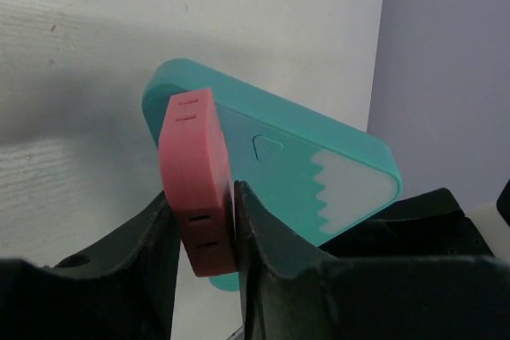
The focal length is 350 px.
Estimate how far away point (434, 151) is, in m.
0.624
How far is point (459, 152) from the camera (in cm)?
60.1
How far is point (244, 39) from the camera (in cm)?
31.7
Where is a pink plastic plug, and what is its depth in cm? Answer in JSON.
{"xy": [194, 160], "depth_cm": 10.8}
